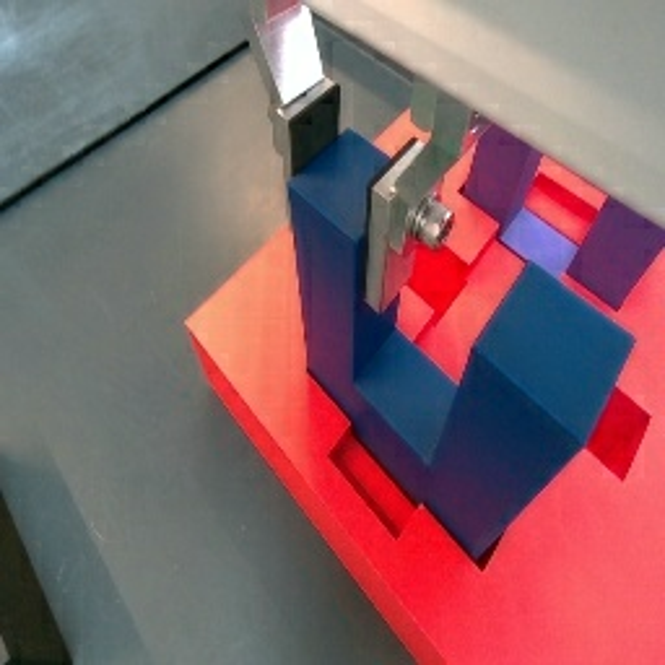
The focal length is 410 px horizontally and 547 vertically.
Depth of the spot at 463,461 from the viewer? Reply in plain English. The spot at 463,461 appears at a camera distance of 138 millimeters.
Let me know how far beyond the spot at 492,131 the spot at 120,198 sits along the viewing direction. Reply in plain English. The depth of the spot at 120,198 exceeds that of the spot at 492,131 by 108 millimeters.
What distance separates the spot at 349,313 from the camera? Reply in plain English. The camera's distance to the spot at 349,313 comes out to 148 millimeters.
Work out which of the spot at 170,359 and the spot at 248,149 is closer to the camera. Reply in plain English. From the camera's viewpoint, the closer of the spot at 170,359 and the spot at 248,149 is the spot at 170,359.
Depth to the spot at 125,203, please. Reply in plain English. The camera depth at the spot at 125,203 is 331 millimeters.
